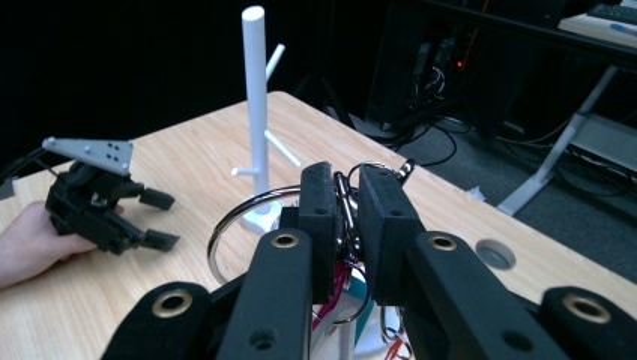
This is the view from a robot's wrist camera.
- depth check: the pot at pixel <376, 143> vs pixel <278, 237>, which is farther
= Pot not found.
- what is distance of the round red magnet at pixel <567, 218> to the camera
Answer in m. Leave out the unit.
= Not in this picture.
